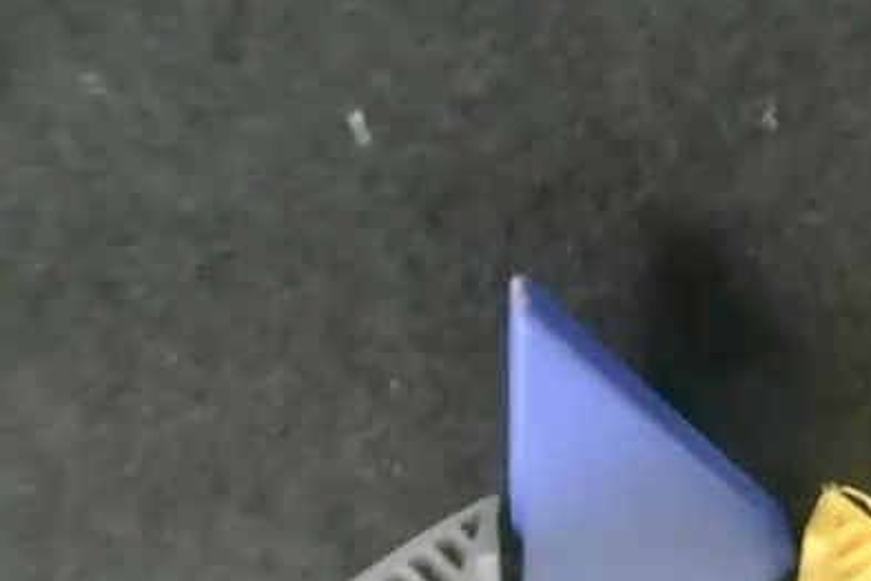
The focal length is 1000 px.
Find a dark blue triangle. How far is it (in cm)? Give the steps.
Pixel: (599, 440)
Endpoints: (504, 518), (785, 518)
Apparent span = 785 - 504 = 281 px
Actual span ≈ 3.7 cm
Distance from the camera = focal length · actual span / apparent span = 1000 · 3.7 / 281 = 13.2 cm
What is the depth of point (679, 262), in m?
0.12
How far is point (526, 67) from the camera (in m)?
0.11
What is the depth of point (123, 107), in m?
0.12
